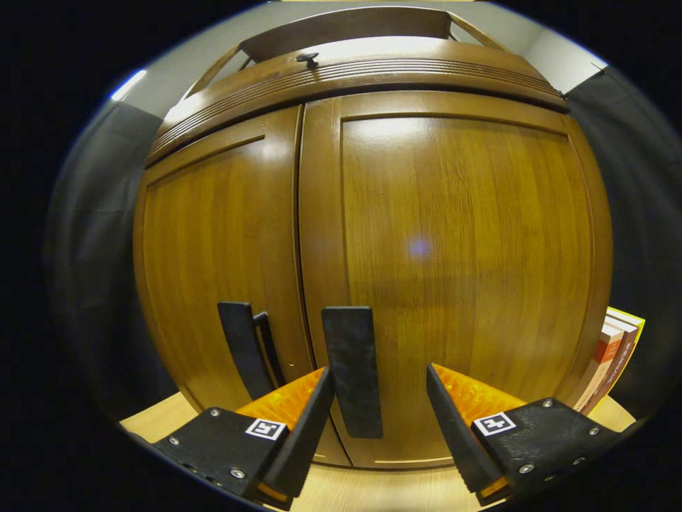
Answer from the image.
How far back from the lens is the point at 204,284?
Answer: 0.205 m
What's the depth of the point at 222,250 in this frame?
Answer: 0.197 m
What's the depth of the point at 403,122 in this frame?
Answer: 0.153 m
